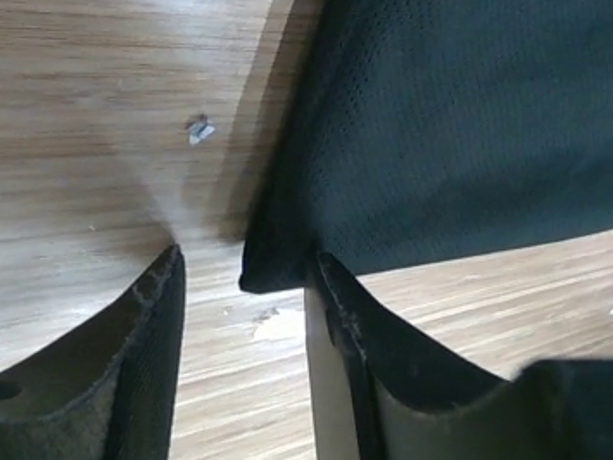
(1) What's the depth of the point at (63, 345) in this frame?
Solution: The point at (63, 345) sits about 9.2 cm away.
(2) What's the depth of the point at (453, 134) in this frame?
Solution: The point at (453, 134) sits about 15.9 cm away.
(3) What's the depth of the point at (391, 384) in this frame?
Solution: The point at (391, 384) sits about 7.8 cm away.
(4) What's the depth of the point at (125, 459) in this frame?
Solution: The point at (125, 459) sits about 7.4 cm away.
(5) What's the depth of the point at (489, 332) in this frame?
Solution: The point at (489, 332) sits about 28.4 cm away.
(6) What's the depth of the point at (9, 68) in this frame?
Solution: The point at (9, 68) sits about 9.9 cm away.
